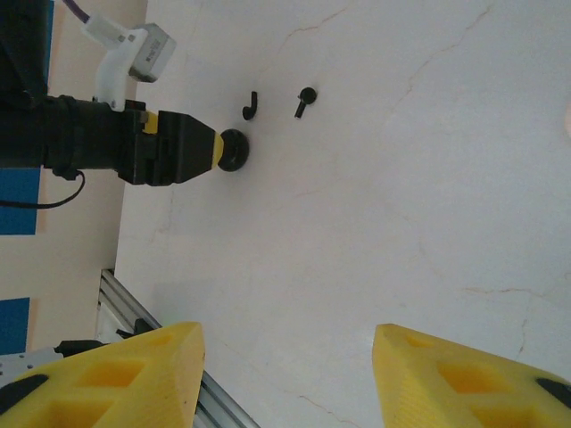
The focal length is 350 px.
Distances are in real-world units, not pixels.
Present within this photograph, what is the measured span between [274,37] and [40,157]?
0.842 feet

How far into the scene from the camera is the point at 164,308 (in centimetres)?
53.5

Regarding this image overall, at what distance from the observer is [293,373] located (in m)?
0.338

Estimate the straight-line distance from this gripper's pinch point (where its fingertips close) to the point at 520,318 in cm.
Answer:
18.3

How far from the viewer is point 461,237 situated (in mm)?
232

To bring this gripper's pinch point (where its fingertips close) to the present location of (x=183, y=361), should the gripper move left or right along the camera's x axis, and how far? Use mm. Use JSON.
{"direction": "left", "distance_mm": 24}

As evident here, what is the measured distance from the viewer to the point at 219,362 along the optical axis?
426 mm

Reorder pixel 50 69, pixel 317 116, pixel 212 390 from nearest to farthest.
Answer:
pixel 317 116 < pixel 212 390 < pixel 50 69

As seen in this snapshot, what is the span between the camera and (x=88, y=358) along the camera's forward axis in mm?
69

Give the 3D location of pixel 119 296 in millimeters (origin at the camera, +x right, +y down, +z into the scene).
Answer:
(-312, 161, 666)

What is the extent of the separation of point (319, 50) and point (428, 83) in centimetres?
12.1

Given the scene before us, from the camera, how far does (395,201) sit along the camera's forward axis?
26.8 cm

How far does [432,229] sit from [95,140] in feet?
0.867

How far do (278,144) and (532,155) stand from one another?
0.223m

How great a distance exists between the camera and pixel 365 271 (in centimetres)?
28.5

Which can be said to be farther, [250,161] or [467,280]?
[250,161]

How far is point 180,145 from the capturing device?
0.300 m

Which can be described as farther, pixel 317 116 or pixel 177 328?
pixel 317 116

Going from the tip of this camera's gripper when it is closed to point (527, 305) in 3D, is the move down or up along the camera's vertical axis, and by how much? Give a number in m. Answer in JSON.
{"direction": "down", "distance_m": 0.021}

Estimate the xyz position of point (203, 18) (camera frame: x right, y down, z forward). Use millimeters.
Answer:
(-110, -272, 486)

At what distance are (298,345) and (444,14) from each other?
30.0 centimetres

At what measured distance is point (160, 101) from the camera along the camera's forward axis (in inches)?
22.65

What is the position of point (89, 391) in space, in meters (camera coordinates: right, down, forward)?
(-0.033, 0.030, 0.059)

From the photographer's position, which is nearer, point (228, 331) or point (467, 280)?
point (467, 280)

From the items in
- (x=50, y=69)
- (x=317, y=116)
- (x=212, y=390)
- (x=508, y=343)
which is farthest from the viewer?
(x=50, y=69)

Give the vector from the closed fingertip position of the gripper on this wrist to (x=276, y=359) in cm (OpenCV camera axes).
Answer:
(-0.8, 11.6, 26.2)

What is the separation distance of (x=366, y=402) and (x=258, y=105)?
0.310 m
